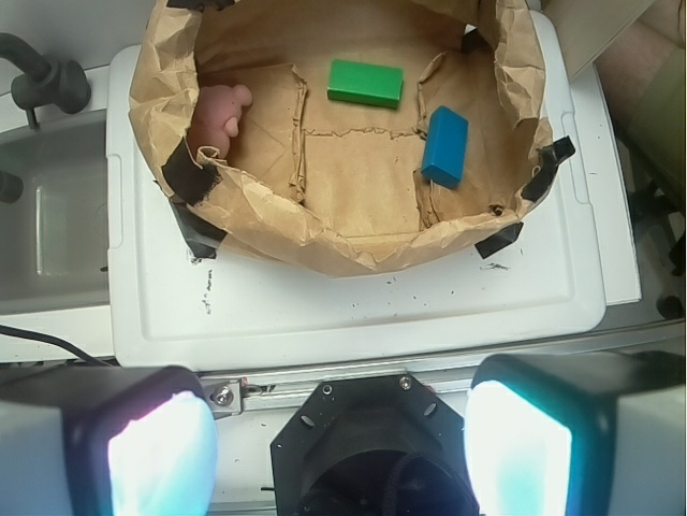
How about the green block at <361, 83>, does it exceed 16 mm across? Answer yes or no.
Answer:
Yes
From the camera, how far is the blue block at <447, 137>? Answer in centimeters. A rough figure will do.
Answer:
Around 28 cm.
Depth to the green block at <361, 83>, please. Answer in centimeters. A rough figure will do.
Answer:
Somewhere near 29 cm.
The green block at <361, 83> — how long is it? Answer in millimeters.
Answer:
60 mm end to end.
